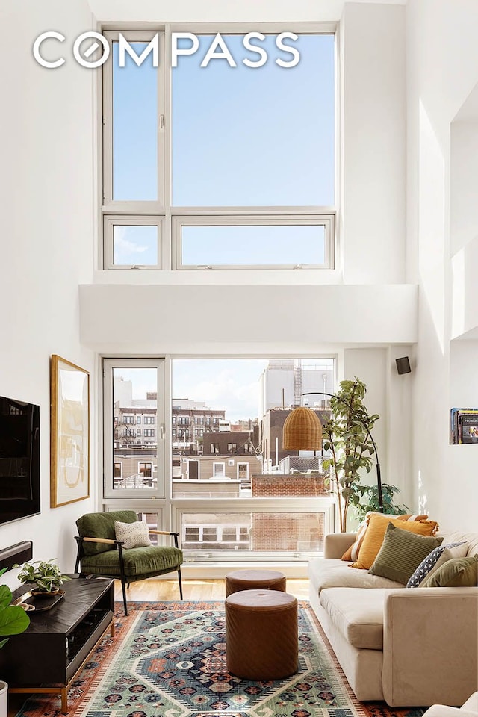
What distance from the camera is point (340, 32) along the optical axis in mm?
7148

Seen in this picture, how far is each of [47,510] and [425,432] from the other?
3084mm

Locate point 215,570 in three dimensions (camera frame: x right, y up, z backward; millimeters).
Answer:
(-221, -1996, -6875)

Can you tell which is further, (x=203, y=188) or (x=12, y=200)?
(x=203, y=188)

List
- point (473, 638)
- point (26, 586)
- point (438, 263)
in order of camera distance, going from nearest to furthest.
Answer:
point (473, 638), point (26, 586), point (438, 263)

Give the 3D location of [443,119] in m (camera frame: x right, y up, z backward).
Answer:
(1.55, 1.82, -5.55)

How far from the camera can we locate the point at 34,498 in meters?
4.57

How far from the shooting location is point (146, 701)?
3756mm

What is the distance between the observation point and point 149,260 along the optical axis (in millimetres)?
7137

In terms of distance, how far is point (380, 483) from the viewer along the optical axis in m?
6.01

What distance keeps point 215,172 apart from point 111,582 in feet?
13.7

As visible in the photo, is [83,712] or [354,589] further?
[354,589]

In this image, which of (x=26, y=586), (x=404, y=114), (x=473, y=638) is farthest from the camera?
(x=404, y=114)

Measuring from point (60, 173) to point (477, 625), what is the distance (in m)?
4.24

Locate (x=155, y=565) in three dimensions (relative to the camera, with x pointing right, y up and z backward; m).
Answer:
(-0.65, -1.60, -5.67)

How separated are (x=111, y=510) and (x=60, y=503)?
1788mm

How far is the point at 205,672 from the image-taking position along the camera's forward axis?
13.6 feet

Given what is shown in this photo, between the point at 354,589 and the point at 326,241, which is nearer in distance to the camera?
the point at 354,589

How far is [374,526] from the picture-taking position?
5.27m

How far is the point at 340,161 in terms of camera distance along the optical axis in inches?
277

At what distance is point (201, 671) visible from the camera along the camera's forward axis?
13.7ft

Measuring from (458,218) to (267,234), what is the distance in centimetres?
224

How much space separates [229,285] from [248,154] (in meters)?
1.76
